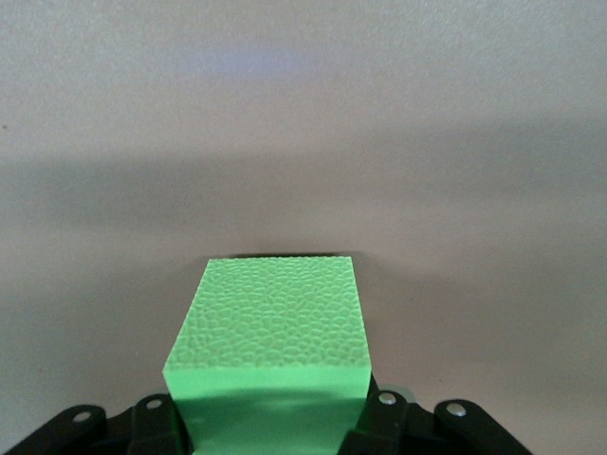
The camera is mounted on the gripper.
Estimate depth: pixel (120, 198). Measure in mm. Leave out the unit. 161
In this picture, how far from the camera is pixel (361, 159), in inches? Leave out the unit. 6.0
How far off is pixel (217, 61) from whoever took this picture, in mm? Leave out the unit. 141
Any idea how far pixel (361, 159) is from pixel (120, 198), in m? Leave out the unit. 0.106
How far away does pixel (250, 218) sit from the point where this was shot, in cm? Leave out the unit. 16.3
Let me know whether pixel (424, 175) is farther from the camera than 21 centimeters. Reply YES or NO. NO
